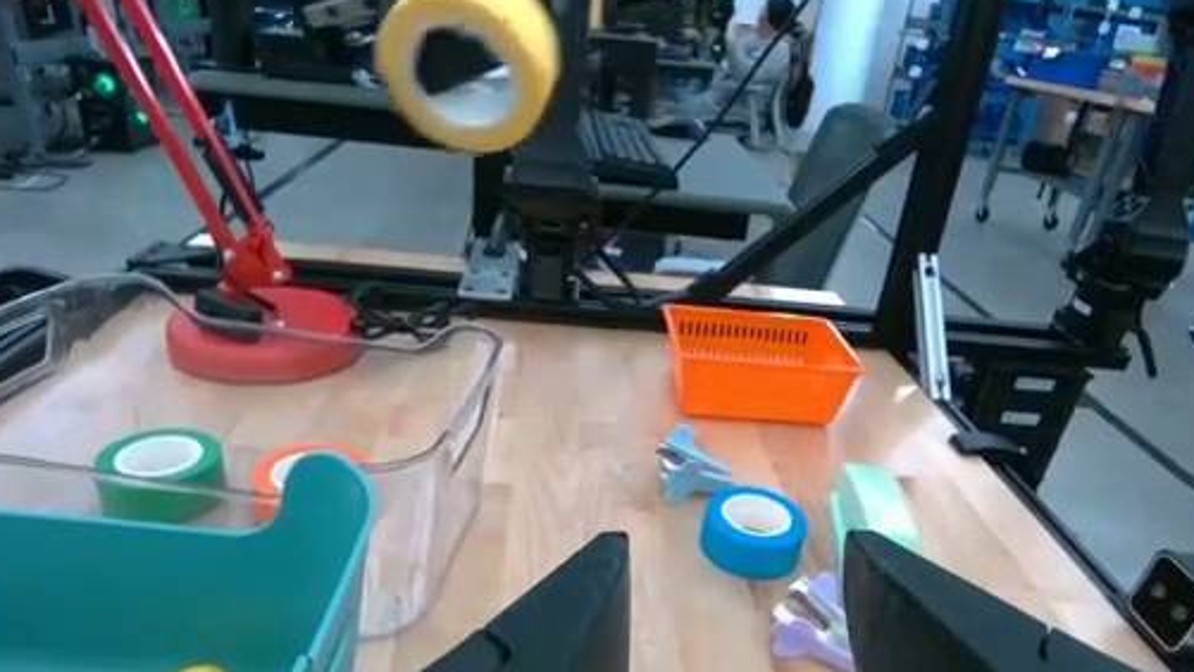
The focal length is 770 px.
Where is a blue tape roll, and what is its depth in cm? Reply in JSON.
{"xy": [754, 520], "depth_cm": 46.4}
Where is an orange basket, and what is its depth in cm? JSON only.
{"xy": [763, 365], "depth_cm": 60.7}
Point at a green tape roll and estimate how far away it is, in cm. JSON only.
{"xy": [160, 453], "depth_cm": 43.9}
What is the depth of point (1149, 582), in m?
0.45
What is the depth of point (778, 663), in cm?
39.5
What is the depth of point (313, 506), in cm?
30.2
